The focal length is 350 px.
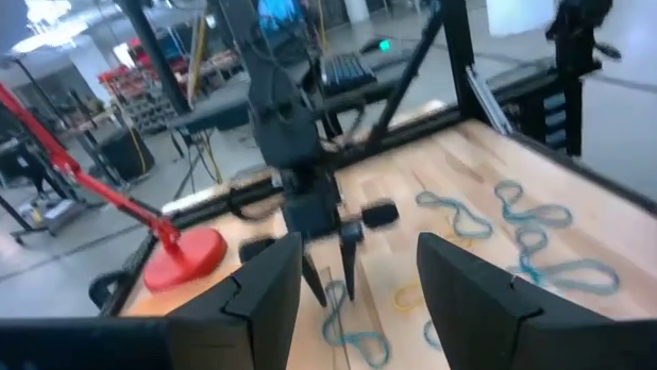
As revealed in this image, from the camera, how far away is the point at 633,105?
203.8 centimetres

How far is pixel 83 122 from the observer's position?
12.555ft

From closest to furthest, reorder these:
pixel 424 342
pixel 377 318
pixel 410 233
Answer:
pixel 424 342 < pixel 377 318 < pixel 410 233

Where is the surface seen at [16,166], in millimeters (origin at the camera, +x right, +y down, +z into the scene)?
(-3299, -196, 3613)

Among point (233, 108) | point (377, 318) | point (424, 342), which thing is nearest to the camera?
point (424, 342)

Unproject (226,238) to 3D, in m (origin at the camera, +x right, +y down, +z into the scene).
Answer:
(-0.190, 0.101, 0.644)

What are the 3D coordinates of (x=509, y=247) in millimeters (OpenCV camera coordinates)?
(213, 73, 401)

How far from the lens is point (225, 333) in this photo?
49 millimetres

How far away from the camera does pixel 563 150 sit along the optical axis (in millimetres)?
754

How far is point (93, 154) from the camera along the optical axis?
3.709 meters

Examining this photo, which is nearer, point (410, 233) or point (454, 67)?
point (410, 233)

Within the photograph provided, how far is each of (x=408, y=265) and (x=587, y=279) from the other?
0.182m

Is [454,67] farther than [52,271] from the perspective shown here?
No

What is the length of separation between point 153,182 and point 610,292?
13.771 feet

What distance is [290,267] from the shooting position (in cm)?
8.5

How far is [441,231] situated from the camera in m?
0.465

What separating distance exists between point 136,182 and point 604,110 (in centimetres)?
443.7

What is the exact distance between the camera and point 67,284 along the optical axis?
2.576 metres

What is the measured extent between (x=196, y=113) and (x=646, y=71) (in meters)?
2.837

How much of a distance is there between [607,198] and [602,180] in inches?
1.52

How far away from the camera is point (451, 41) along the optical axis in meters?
0.651

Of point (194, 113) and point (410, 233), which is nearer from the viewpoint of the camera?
point (410, 233)

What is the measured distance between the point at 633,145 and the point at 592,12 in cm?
156.2
